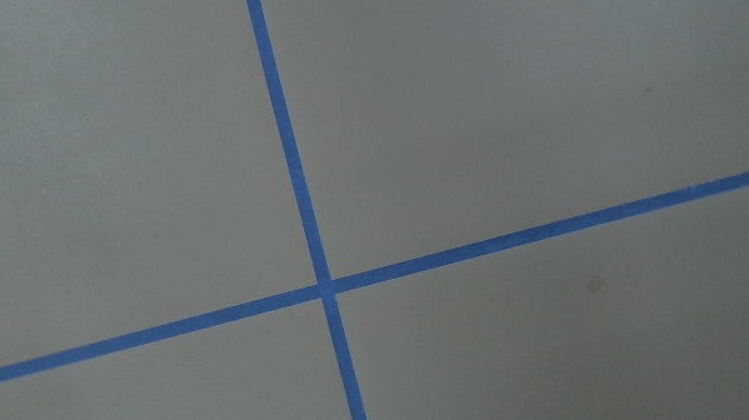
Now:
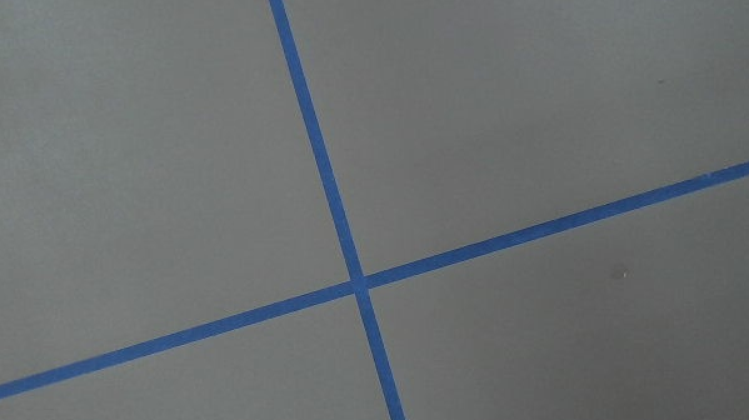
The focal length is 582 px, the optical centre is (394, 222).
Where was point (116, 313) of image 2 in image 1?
[74, 309]
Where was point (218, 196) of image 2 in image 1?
[182, 192]
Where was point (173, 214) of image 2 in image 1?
[135, 208]
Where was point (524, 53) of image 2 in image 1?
[507, 53]
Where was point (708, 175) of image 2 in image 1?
[692, 188]
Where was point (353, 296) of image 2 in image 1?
[319, 301]
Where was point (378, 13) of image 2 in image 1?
[356, 5]
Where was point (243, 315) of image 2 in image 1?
[205, 316]
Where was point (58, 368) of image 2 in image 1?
[12, 363]
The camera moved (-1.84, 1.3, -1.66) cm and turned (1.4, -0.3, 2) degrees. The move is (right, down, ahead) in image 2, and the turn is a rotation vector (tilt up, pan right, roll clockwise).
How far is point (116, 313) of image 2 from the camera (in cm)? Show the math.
In image 1: (74, 309)
Lens distortion: small
With the camera's turn undone = (74, 309) rotated by (-1.4, 0.3, -2) degrees = (80, 334)
Parallax in x = 80 − 116 = -36 px
Pixels from centre = 80 − 394 = -314 px
Depth = (focal length × move right − pixels from centre × move ahead) ÷ parallax = (582 × (-1.84) − (-314) × (-1.66)) ÷ (-36) = (-1070.88 − 521.24) ÷ (-36) = -1592.12 ÷ (-36) = 44.2 cm
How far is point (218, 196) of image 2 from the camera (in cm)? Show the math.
In image 1: (182, 192)
Lens distortion: small
With the camera's turn undone = (182, 192) rotated by (-1.4, 0.3, -2) degrees = (185, 214)
Parallax in x = 185 − 218 = -33 px
Pixels from centre = 185 − 394 = -209 px
Depth = (focal length × move right − pixels from centre × move ahead) ÷ parallax = (582 × (-1.84) − (-209) × (-1.66)) ÷ (-33) = (-1070.88 − 346.94) ÷ (-33) = -1417.82 ÷ (-33) = 43.0 cm
